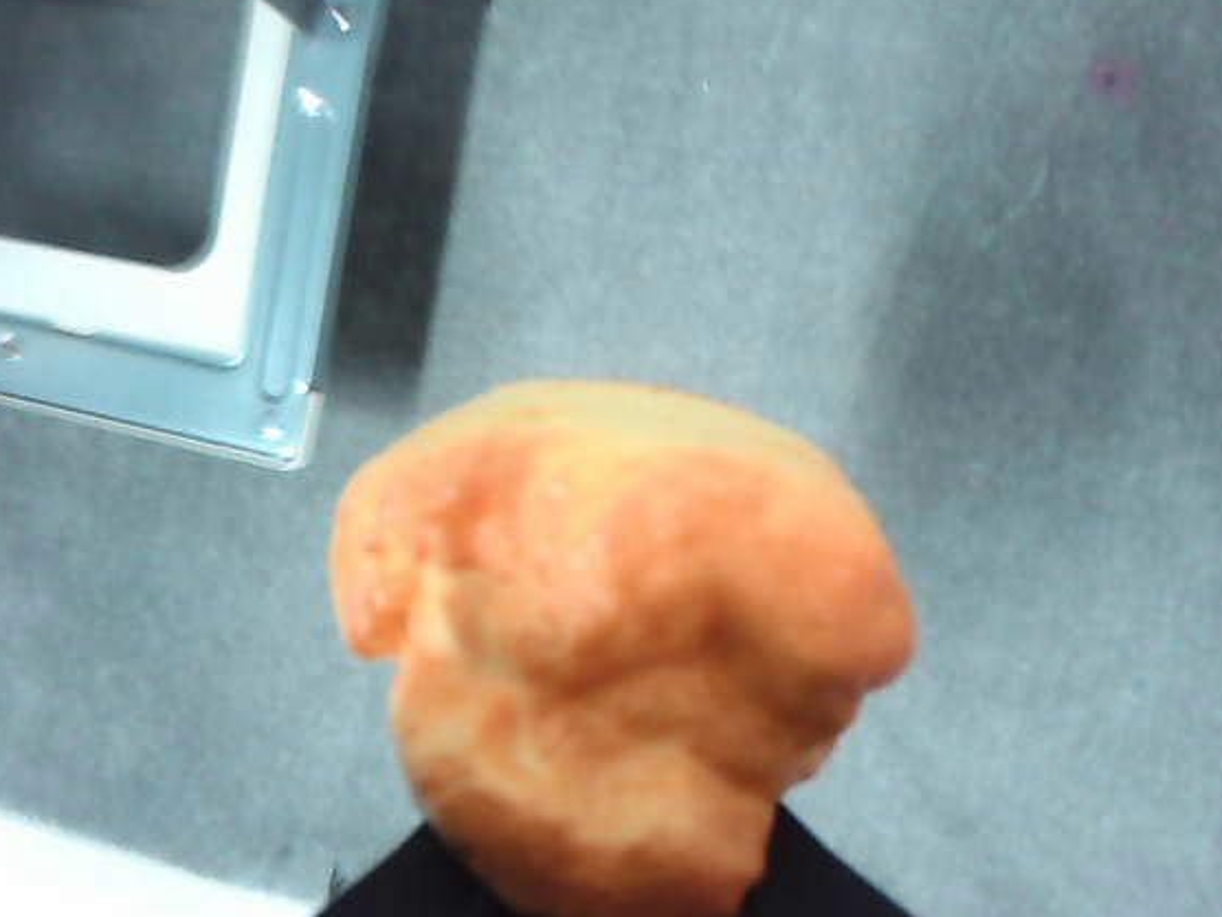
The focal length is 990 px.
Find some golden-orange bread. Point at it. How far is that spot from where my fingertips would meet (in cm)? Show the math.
Where the fingertips would meet: pixel (612, 734), depth ≈ 12.3 cm
Golden-orange bread: pixel (618, 656), depth ≈ 7.3 cm
Forward = object depth - fingertip depth = 7.3 - 12.3 = -5.0 cm
Right of the fingertips ≈ 0.0 cm
Down from the fingertips ≈ -1.8 cm
Straight-line distance = √(forward² + right² + down²) = √((-5.0)² + 0.0² + (-1.8)²) = 5.3 cm
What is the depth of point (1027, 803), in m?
0.248
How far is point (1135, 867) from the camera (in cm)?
24.3
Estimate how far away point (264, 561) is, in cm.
29.0
